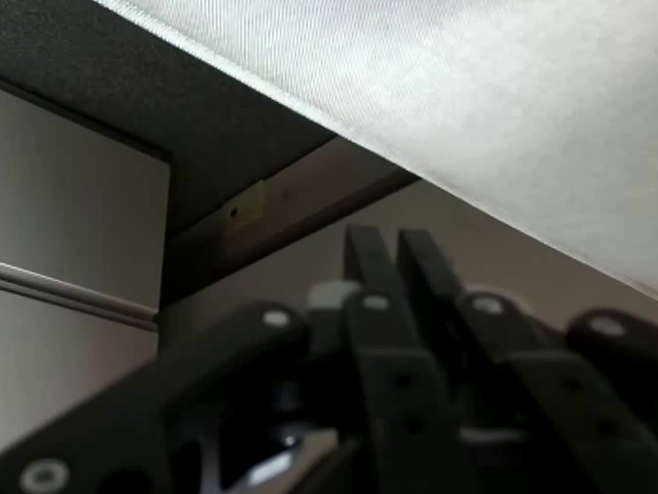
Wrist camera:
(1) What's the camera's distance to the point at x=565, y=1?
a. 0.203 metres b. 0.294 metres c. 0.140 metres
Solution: b. 0.294 metres
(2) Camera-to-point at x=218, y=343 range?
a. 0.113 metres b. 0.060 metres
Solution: a. 0.113 metres
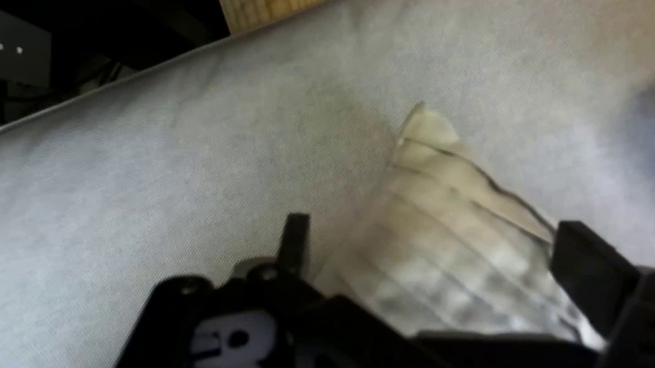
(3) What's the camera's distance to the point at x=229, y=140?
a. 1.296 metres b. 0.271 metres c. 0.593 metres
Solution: b. 0.271 metres
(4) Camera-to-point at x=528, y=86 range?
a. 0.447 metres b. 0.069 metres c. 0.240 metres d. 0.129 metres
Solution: c. 0.240 metres
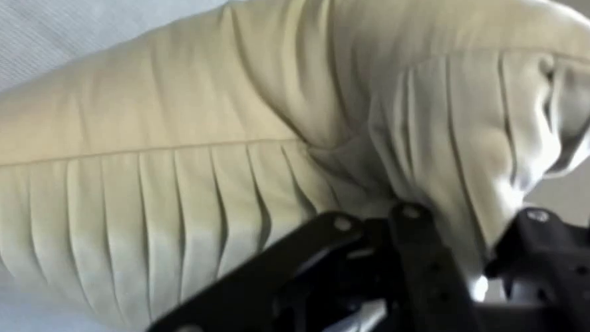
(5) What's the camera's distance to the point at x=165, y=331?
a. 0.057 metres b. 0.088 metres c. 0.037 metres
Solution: b. 0.088 metres
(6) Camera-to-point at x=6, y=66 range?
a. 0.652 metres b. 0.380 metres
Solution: b. 0.380 metres
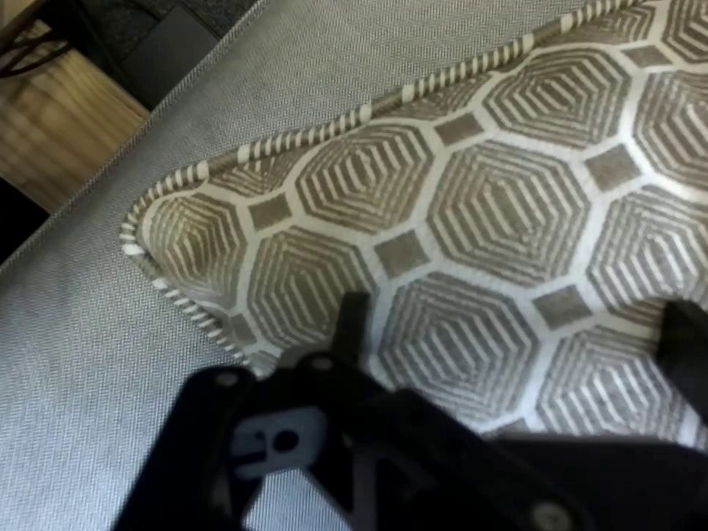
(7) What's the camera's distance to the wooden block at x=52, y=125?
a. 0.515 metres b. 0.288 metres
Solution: a. 0.515 metres
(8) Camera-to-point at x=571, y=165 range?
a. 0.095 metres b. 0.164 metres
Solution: b. 0.164 metres
